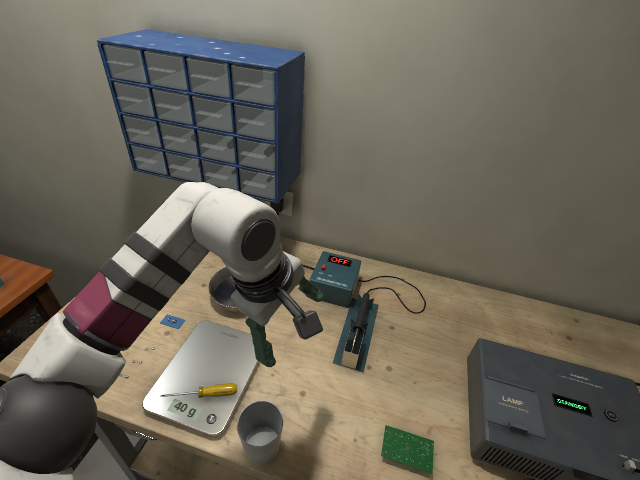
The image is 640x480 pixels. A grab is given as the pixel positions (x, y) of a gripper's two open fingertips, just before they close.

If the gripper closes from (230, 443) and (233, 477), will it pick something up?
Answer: No

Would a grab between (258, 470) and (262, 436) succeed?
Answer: Yes

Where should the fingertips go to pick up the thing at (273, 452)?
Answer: [[237, 458], [286, 442]]

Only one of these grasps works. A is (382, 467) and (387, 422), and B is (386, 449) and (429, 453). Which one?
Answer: A

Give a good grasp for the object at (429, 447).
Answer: [[405, 474], [409, 430]]

